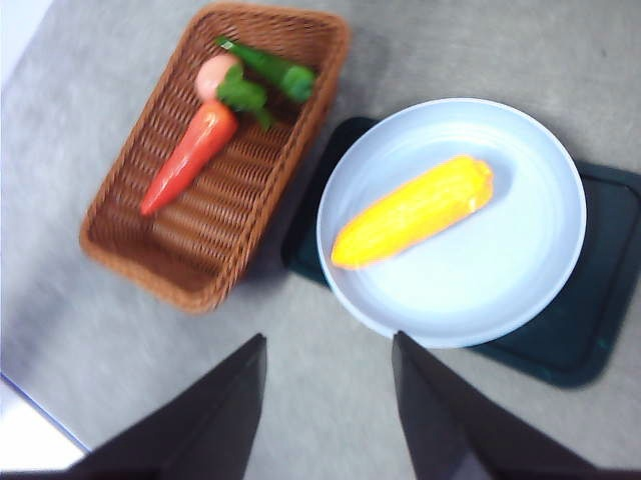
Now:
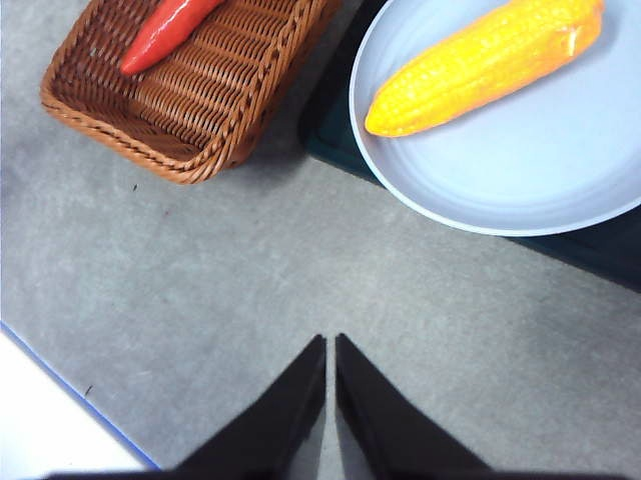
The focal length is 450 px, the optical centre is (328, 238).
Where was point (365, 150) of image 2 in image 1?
[331, 278]
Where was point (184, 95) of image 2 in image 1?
[193, 229]
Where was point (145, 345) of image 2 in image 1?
hidden
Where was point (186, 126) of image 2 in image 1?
[196, 254]
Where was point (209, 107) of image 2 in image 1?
[214, 238]
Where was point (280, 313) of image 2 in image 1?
[277, 406]
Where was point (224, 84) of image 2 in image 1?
[225, 220]
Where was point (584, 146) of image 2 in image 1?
[491, 269]
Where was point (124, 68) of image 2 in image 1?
[143, 211]
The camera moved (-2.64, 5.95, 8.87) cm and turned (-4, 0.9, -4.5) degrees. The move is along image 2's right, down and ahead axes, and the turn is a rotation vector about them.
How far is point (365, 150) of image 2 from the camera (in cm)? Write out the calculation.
Same point in image 1: (331, 278)
Lens distortion: small
With the camera's turn undone = (331, 278) rotated by (4, -0.9, 4.5) degrees = (322, 246)
Parallax in y = 246 − 150 = 96 px
Pixels from centre = 246 − 238 = 8 px
Depth = (focal length × move down − pixels from centre × move ahead) ÷ parallax = (450 × 5.95 − 8 × 8.87) ÷ 96 = (2677.5 − 70.96) ÷ 96 = 2606.54 ÷ 96 = 27.2 cm
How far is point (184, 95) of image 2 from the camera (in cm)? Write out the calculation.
Same point in image 1: (193, 229)
Lens distortion: small
With the camera's turn undone = (193, 229) rotated by (4, -0.9, 4.5) degrees = (187, 186)
Parallax in y = 186 − 95 = 91 px
Pixels from centre = 186 − 238 = -52 px
Depth = (focal length × move down − pixels from centre × move ahead) ÷ parallax = (450 × 5.95 − (-52) × 8.87) ÷ 91 = (2677.5 − (-461.24)) ÷ 91 = 3138.74 ÷ 91 = 34.5 cm
